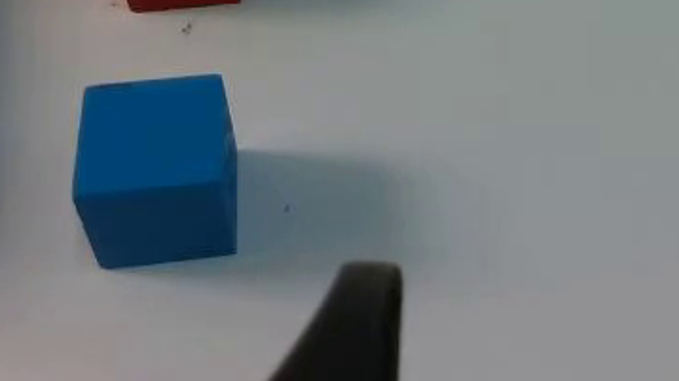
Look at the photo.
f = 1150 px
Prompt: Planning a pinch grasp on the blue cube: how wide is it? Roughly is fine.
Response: 54 mm

